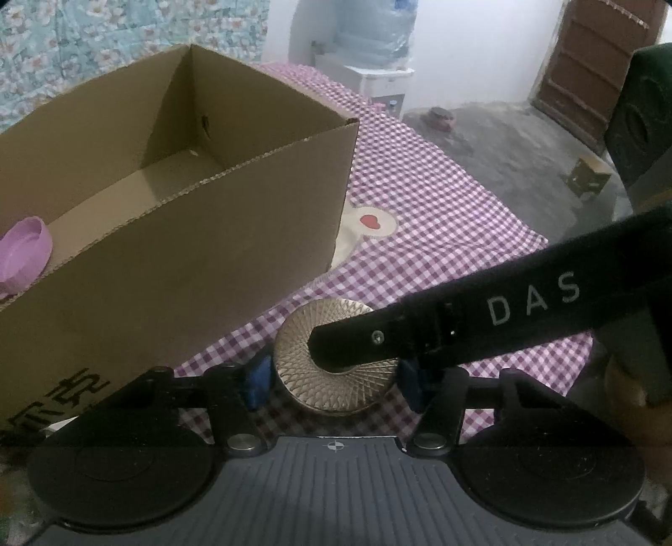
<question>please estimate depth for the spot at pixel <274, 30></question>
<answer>740 millimetres or so.</answer>
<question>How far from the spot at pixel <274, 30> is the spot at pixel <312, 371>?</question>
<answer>Around 1033 millimetres.</answer>
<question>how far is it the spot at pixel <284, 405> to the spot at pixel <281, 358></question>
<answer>48 millimetres</answer>
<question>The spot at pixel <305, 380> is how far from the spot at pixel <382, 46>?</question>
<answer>Close to 1002 millimetres.</answer>
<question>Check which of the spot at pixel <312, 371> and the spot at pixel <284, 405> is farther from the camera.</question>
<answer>The spot at pixel <284, 405>, by depth.</answer>
